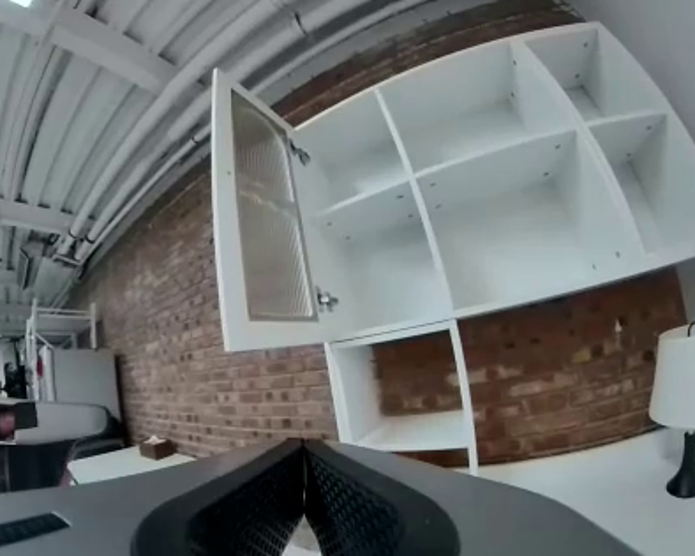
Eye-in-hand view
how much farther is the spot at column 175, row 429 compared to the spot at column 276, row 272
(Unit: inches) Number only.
28.7
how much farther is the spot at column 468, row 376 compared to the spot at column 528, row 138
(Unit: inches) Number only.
9.2
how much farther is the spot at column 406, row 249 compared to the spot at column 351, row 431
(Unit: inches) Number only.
9.7
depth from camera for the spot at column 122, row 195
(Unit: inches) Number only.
58.3
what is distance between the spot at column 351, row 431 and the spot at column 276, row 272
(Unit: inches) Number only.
15.9
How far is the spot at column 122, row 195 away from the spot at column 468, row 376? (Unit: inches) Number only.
89.3
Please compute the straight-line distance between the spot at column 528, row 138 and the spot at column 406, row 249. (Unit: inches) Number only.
17.0
